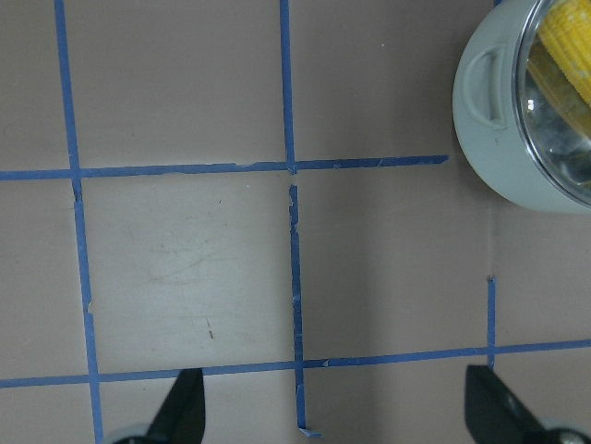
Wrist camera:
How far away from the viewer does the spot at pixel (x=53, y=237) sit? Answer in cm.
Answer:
approx. 47.9 cm
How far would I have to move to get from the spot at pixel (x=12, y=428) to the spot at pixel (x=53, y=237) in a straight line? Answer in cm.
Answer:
approx. 23.4 cm
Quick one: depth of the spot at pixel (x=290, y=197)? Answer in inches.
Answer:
approx. 19.4 in
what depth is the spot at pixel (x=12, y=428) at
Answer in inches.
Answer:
approx. 19.6 in
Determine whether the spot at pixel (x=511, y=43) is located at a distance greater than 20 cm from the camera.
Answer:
yes
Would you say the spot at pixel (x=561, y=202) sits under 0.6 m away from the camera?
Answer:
yes
